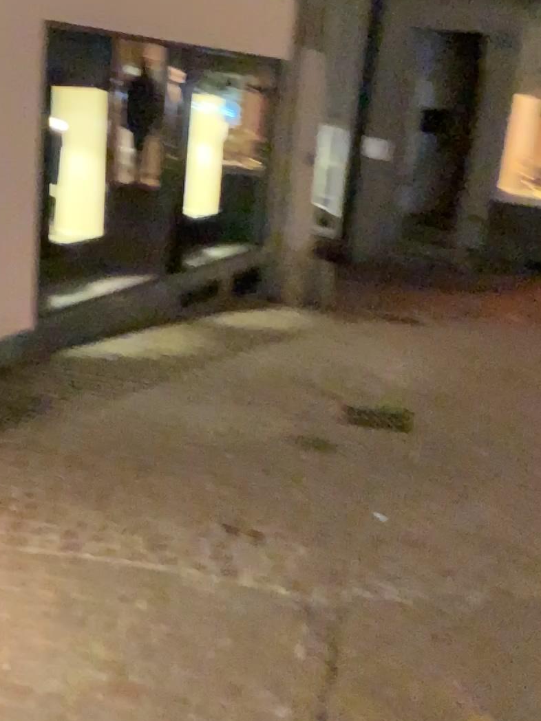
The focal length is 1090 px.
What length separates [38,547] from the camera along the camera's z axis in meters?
3.56

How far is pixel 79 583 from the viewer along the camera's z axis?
3302 millimetres

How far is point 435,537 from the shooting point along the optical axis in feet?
13.5

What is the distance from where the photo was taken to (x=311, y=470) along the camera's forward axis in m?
4.86

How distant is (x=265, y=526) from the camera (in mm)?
4048

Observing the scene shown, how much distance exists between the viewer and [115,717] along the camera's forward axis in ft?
8.23
